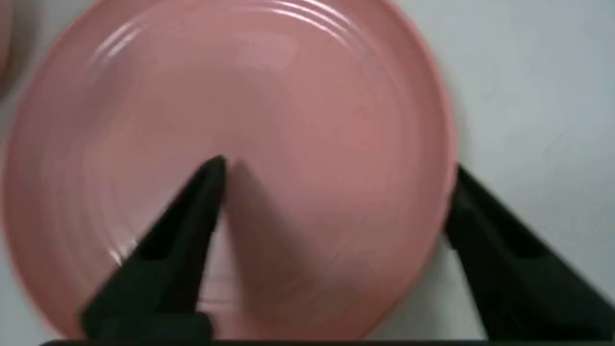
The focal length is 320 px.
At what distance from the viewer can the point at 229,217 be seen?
125 mm

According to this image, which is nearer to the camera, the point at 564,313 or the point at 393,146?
the point at 564,313

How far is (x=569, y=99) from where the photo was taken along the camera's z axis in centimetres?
12.2

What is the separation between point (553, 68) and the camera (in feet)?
0.41

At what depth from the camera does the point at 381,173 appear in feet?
0.39

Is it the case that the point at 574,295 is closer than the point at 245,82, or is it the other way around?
the point at 574,295

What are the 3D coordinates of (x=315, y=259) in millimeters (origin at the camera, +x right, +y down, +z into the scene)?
(4, 31, 116)

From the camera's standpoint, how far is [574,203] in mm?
114

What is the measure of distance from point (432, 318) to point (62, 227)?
14.8 cm

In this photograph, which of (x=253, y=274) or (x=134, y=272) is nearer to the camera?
(x=134, y=272)

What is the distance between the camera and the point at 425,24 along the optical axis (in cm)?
13.7

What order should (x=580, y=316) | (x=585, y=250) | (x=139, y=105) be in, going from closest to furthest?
(x=580, y=316) → (x=585, y=250) → (x=139, y=105)

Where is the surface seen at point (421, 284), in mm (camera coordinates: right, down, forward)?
(43, 40, 115)

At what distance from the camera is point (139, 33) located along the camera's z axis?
14.2 cm

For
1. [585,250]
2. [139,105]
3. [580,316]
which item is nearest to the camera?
[580,316]

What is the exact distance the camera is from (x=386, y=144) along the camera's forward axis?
0.12 metres

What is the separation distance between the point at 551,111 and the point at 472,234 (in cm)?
7.3

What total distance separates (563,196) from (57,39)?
0.22 metres

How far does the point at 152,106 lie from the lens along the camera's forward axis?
13.9 cm

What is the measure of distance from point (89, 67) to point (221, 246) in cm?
10.1

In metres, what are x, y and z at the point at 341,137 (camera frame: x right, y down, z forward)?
(0.015, -0.015, 0.126)

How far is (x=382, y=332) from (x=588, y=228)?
0.08m

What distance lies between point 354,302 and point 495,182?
7.1 centimetres
